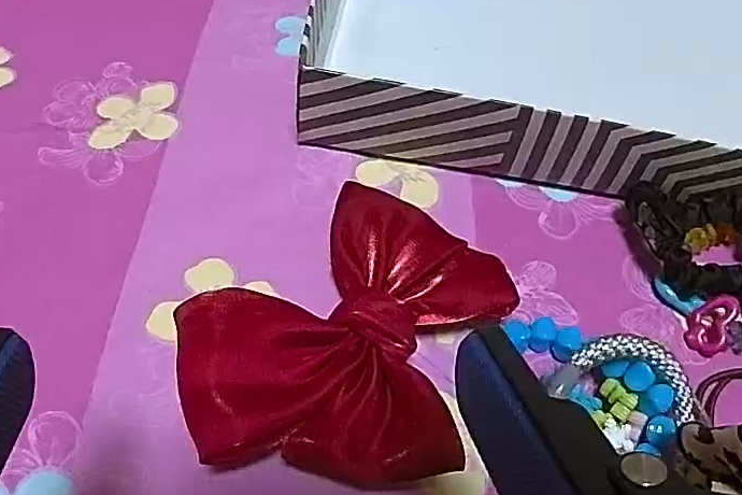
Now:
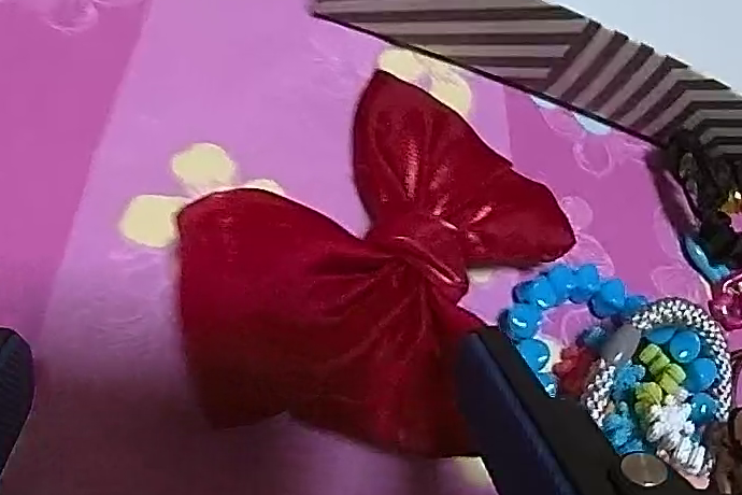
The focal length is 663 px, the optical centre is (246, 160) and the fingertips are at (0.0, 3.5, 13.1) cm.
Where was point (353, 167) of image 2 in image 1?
[330, 263]
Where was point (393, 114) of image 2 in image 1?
[355, 218]
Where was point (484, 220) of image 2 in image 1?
[428, 293]
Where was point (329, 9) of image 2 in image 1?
[307, 136]
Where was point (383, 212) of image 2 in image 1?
[346, 296]
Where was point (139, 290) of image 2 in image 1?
[161, 372]
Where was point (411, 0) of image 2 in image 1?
[372, 118]
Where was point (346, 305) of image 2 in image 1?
[311, 370]
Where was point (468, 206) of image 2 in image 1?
[419, 283]
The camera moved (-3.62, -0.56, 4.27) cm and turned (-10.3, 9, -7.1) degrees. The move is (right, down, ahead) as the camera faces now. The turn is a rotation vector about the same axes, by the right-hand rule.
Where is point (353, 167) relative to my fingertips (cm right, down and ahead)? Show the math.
Match in image 1: (330, 263)
Lens distortion: small
Corrected for the turn = (330, 263) rotated by (10.3, -9, 7.1) degrees = (219, 146)
Shift in x = 219 − 353 = -134 px
Pixels from centre = 219 − 246 = -27 px
Depth = (focal length × move right − pixels from centre × move ahead) / shift = (663 × (-3.62) − (-27) × 4.27) / (-134) = (-2400.06 − (-115.29)) / (-134) = -2284.77 / (-134) = 17.1 cm
Right of the camera = (x − centre x) × depth / focal length = (353 − 246) × 17.1 / 663 = 2.8 cm
Down from the camera = (y − centre y) × depth / focal length = (167 − 160) × 17.1 / 663 = 0.2 cm
Offset = (right, down, depth) − fingertips = (2.8, 0.2, 17.1) − (0.0, 3.5, 13.1) = (2.8, -3.3, 4.0) cm
Between the fingers? no
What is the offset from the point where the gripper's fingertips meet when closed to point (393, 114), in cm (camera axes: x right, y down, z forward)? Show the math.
Match in image 1: (355, 218)
Lens distortion: small
Corrected for the turn = (355, 218) rotated by (10.3, -9, 7.1) degrees = (249, 105)
Shift in x = 249 − 393 = -144 px
Pixels from centre = 249 − 246 = 3 px
Depth = (focal length × move right − pixels from centre × move ahead) / shift = (663 × (-3.62) − 3 × 4.27) / (-144) = (-2400.06 − 12.81) / (-144) = -2412.87 / (-144) = 16.8 cm
Right of the camera = (x − centre x) × depth / focal length = (393 − 246) × 16.8 / 663 = 3.7 cm
Down from the camera = (y − centre y) × depth / focal length = (114 − 160) × 16.8 / 663 = -1.2 cm
Offset = (right, down, depth) − fingertips = (3.7, -1.2, 16.8) − (0.0, 3.5, 13.1) = (3.7, -4.7, 3.7) cm
Between the fingers? no
